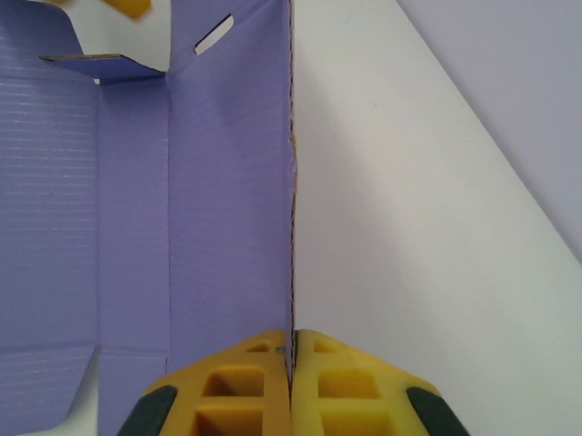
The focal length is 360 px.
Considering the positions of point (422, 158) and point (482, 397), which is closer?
point (482, 397)

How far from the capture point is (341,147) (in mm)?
363

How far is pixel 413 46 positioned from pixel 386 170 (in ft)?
0.89

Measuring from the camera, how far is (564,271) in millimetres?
398

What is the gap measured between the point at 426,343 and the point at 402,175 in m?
0.17

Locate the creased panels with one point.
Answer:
(183,209)

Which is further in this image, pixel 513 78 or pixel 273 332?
pixel 513 78

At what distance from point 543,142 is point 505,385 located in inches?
11.81

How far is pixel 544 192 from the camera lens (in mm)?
442

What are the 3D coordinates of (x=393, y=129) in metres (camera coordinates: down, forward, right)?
(-0.102, 0.410, 0.116)

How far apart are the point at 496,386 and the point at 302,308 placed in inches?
7.10

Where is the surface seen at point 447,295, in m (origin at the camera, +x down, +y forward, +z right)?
(0.071, 0.320, 0.140)

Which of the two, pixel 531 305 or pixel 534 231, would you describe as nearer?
pixel 531 305

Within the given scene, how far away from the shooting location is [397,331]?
283 millimetres

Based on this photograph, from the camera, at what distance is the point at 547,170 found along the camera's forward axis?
434 millimetres

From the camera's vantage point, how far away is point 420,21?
54.6 centimetres

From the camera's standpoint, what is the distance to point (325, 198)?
0.32 metres

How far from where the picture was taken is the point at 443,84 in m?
0.50
